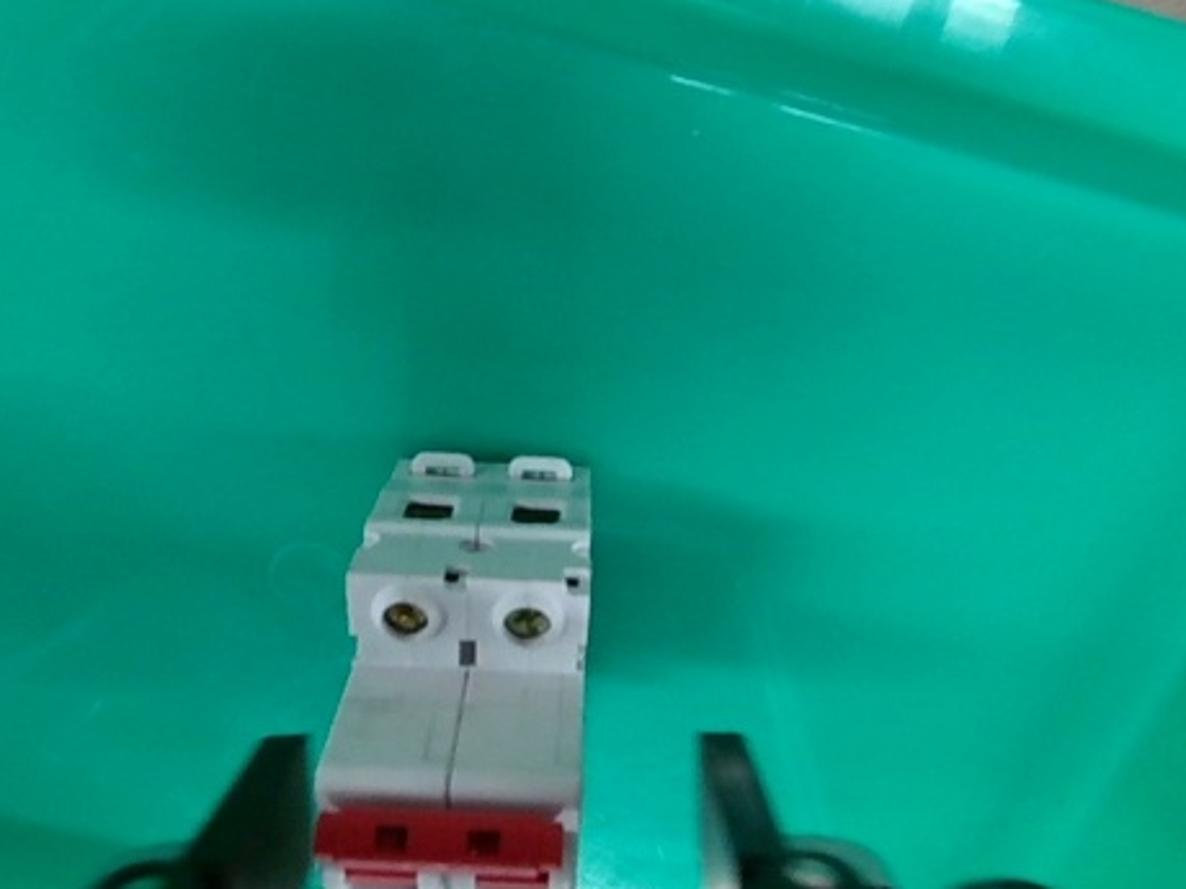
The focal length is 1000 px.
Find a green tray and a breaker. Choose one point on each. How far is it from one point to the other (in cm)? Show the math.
Green tray: pixel (215, 153), depth ~ 16.2 cm
Breaker: pixel (449, 764), depth ~ 13.5 cm
Gap across the image ~ 9.9 cm
Depth gap = 16.2 - 13.5 = 2.7 cm
Straight-line distance = sqrt(gap across the image**2 + depth gap**2) = sqrt(9.9**2 + 2.7**2) = 10.3 cm
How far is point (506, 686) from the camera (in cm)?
14.7
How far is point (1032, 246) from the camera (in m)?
0.163
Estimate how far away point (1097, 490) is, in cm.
18.0
